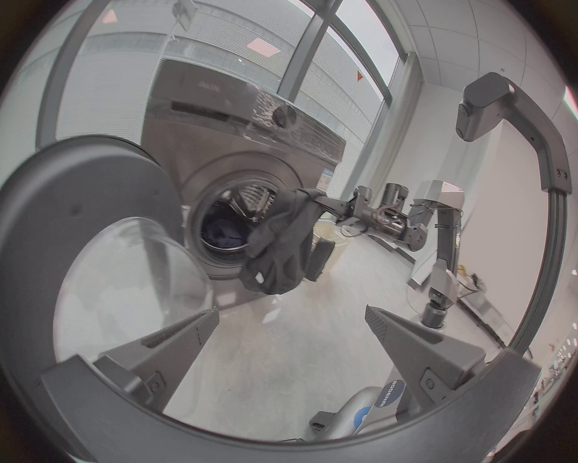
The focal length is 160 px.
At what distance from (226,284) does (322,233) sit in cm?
86.8

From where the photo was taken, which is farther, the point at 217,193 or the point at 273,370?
the point at 273,370

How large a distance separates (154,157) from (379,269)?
6.465ft

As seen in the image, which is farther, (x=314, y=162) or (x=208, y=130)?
(x=314, y=162)

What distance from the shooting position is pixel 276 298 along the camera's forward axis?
2.742ft

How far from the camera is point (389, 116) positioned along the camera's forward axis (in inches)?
58.60

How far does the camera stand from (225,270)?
52.3 cm

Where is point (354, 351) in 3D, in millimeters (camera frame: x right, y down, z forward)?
(350, 633, 665)

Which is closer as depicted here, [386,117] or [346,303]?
[346,303]

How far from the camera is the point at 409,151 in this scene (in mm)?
1827

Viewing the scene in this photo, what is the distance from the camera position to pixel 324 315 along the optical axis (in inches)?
32.79

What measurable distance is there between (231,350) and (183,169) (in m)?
0.650

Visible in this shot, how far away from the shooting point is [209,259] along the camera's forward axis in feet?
1.495

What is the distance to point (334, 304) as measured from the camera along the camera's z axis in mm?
937

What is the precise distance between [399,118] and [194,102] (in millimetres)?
2363

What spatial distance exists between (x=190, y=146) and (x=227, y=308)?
2.179 ft

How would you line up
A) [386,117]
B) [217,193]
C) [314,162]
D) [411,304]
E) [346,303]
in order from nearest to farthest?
[217,193] → [314,162] → [346,303] → [411,304] → [386,117]

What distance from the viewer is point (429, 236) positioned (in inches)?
76.29

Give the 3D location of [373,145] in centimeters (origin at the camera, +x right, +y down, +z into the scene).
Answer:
(110.7, -111.9, 173.5)

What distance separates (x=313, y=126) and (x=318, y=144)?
5.5cm

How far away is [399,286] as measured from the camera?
141.1 centimetres

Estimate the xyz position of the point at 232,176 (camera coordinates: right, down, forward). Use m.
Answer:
(-0.139, -0.135, 0.361)

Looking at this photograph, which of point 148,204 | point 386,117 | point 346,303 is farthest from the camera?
point 386,117
